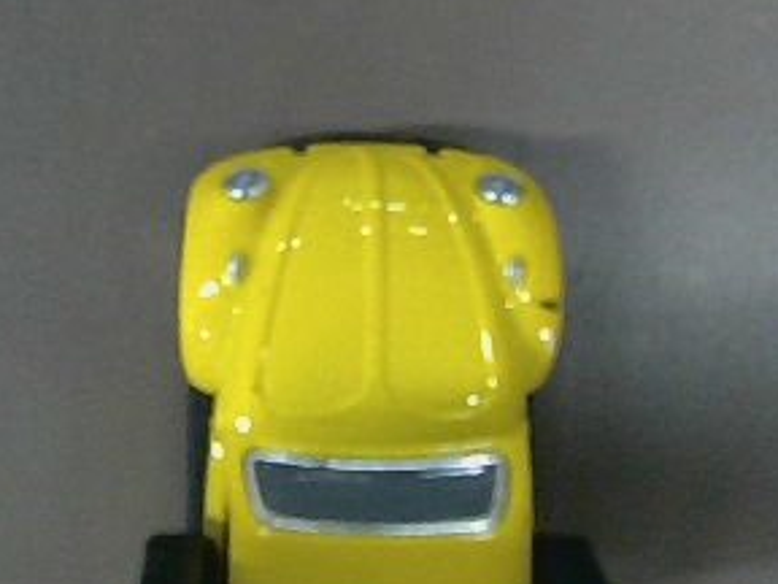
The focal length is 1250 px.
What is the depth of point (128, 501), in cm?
17.6
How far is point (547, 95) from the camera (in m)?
0.173
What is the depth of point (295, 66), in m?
0.172
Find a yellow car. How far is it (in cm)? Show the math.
Pixel: (368, 282)
Edges: (206, 467), (530, 467)
Span in pixels = 530 − 206 = 324 px
Real span ≈ 3.8 cm
Distance = focal length × real span / span in pixels = 1250 × 3.8 / 324 = 14.7 cm
